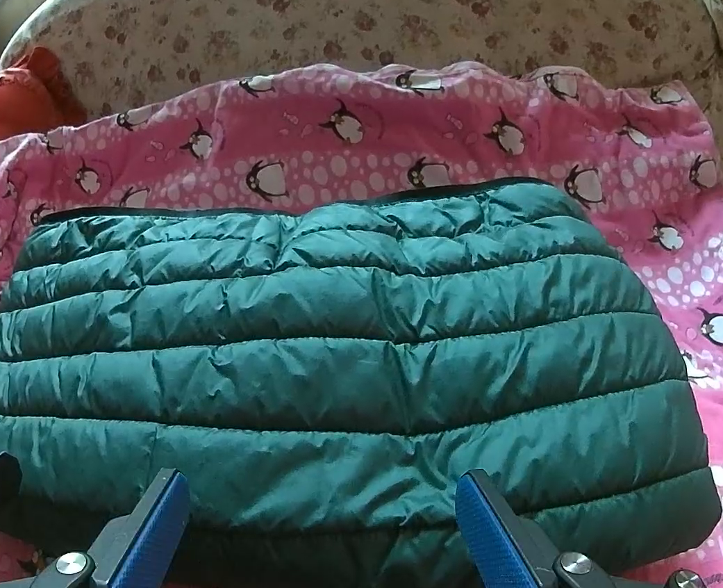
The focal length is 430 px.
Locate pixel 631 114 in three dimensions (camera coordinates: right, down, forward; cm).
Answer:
(35.7, -25.0, 45.0)

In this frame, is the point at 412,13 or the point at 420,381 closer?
the point at 420,381

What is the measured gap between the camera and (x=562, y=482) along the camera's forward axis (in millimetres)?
144

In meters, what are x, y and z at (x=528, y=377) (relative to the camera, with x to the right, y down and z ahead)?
(0.075, 0.035, 0.179)

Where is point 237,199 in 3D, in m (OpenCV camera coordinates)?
(-0.151, -0.122, 0.511)

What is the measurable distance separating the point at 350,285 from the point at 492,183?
0.546ft

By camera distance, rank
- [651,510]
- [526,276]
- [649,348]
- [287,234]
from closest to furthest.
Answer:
[651,510] → [649,348] → [526,276] → [287,234]

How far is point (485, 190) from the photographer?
1.007 feet

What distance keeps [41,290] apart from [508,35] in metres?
0.588

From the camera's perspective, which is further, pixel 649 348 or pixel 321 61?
pixel 321 61

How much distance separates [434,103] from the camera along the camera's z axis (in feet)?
1.478

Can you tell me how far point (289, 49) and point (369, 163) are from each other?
197mm

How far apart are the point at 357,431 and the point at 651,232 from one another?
46.9cm

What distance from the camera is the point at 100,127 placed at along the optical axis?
1.583ft

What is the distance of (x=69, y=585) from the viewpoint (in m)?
0.051

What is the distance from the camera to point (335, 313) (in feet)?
0.647

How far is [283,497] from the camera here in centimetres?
14.8

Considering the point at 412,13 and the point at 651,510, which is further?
the point at 412,13

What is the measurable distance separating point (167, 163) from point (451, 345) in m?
0.479

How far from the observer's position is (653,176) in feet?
1.413

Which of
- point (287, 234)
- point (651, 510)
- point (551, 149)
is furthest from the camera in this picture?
point (551, 149)

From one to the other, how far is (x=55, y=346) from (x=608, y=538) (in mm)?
297

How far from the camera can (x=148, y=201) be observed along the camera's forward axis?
515 mm
